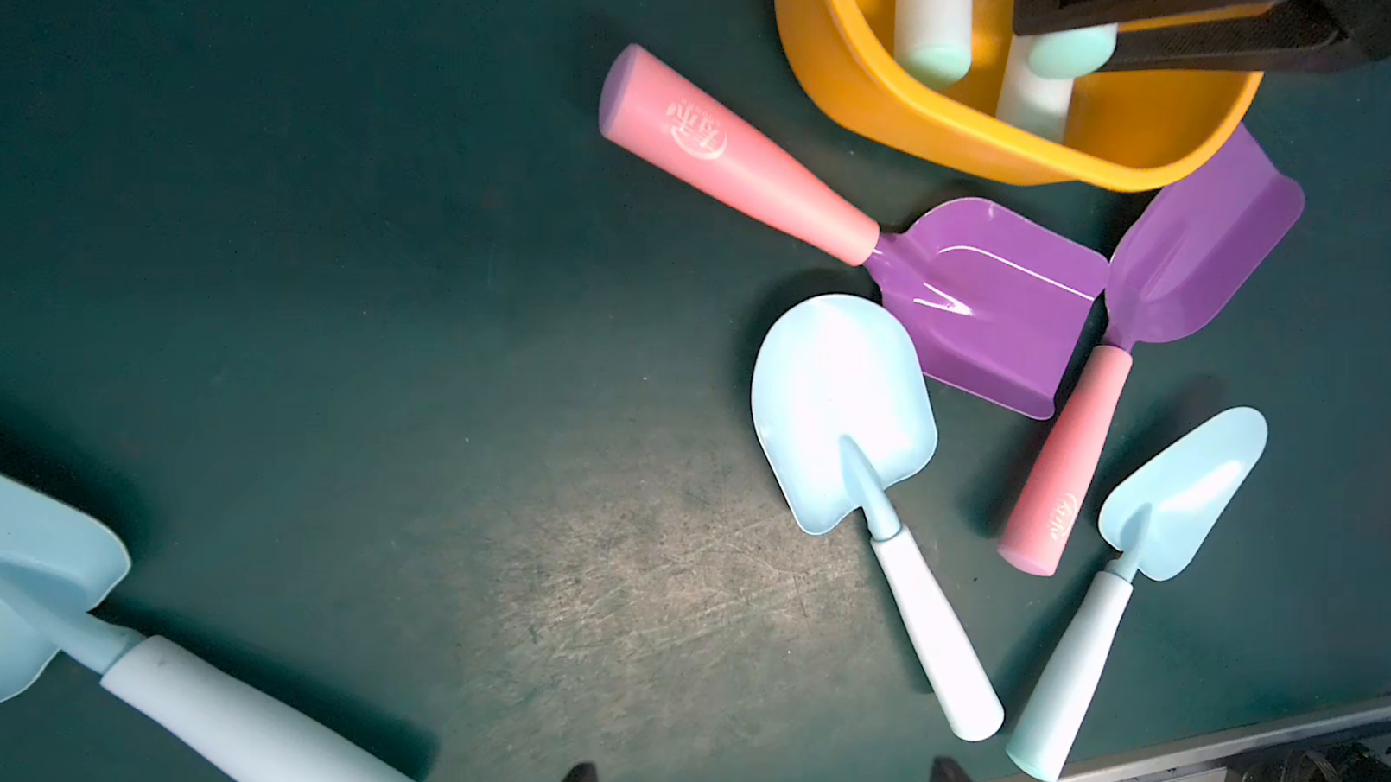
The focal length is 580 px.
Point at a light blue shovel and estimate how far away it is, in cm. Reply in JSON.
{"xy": [1158, 517], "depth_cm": 30.4}
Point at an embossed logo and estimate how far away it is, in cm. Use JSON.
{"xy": [697, 131], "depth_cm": 17.6}
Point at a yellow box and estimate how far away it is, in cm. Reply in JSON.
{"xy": [1152, 124], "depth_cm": 21.0}
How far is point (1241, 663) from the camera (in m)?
0.367
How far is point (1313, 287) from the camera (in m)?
0.311
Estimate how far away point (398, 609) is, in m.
0.210
